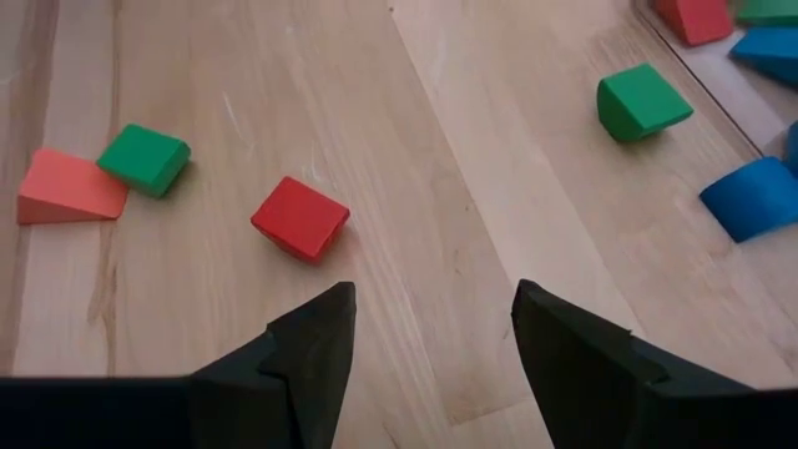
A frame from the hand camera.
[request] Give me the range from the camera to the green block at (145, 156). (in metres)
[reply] 0.213
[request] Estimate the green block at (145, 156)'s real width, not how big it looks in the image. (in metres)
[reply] 0.040
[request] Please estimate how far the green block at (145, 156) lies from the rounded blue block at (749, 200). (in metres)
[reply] 0.298
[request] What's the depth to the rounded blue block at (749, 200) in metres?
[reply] 0.185
